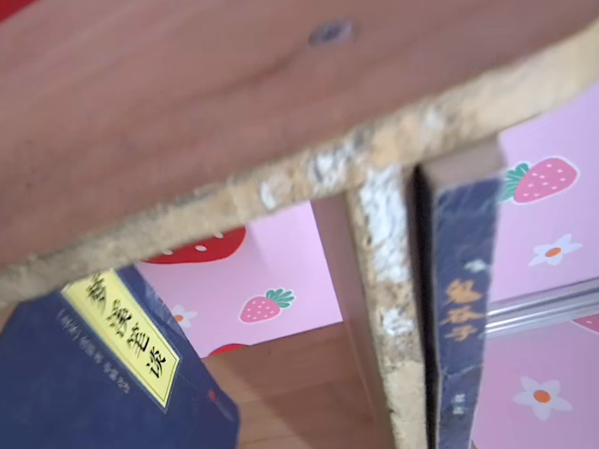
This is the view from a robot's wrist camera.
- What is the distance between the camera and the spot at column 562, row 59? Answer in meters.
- Approximately 0.099 m.
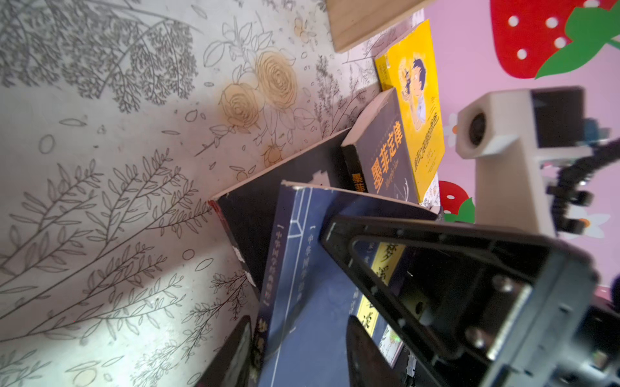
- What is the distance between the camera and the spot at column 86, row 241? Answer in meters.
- Approximately 0.093 m.
